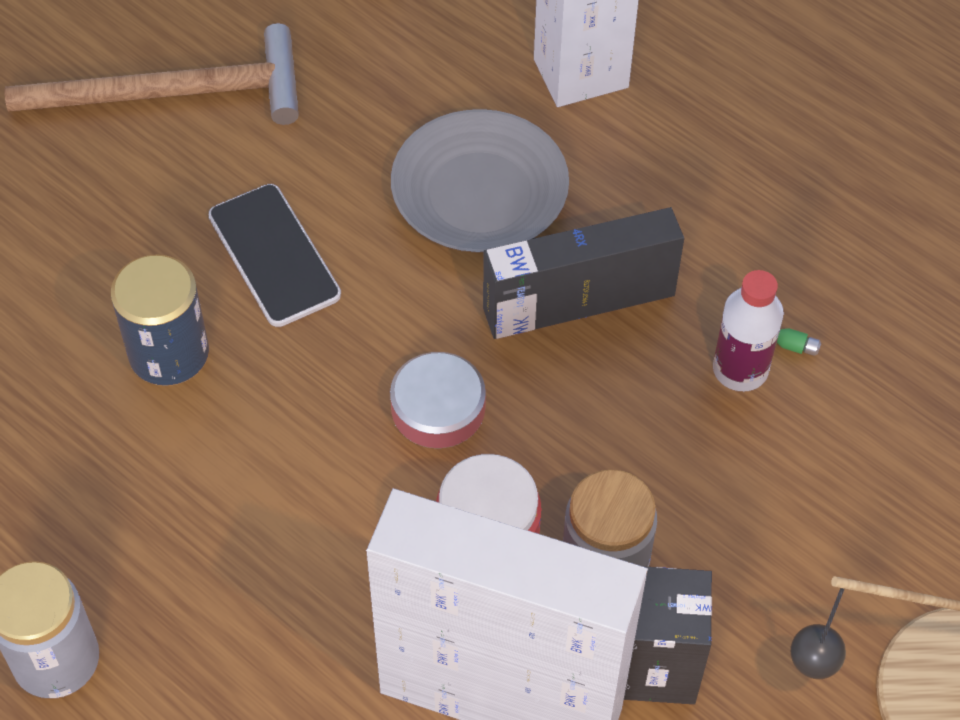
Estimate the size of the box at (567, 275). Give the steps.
Actual size ≈ 18.5 cm
Endpoints: (483, 296), (682, 249)
Size in pixels = √((682 − 483)² + (296 − 249)²) = 204 px
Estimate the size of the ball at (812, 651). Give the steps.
Actual size ≈ 4.2 cm
Endpoints: (790, 651), (845, 651)
Size in pixels = 845 − 790 = 55 px
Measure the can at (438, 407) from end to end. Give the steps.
Actual size ≈ 8.8 cm
Endpoints: (438, 352), (438, 447)
Size in pixels = 447 − 352 = 95 px
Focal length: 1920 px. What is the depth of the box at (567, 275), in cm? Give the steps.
Distance from the camera = focal length × actual size ÷ size in pixels = 1920 × 18.5 ÷ 204 = 174.1 cm
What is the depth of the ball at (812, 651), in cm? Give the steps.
Distance from the camera = focal length × actual size ÷ size in pixels = 1920 × 4.2 ÷ 55 = 146.6 cm
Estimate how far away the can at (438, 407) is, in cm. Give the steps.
Distance from the camera = focal length × actual size ÷ size in pixels = 1920 × 8.8 ÷ 95 = 177.9 cm
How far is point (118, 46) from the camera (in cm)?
196.3
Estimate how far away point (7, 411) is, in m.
1.733
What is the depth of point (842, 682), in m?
1.600
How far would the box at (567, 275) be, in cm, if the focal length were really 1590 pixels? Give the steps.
Distance from the camera = focal length × actual size ÷ size in pixels = 1590 × 18.5 ÷ 204 = 144.2 cm
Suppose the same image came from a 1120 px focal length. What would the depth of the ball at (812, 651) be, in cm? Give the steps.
Distance from the camera = focal length × actual size ÷ size in pixels = 1120 × 4.2 ÷ 55 = 85.5 cm
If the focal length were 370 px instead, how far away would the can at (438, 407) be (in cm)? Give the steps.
Distance from the camera = focal length × actual size ÷ size in pixels = 370 × 8.8 ÷ 95 = 34.3 cm
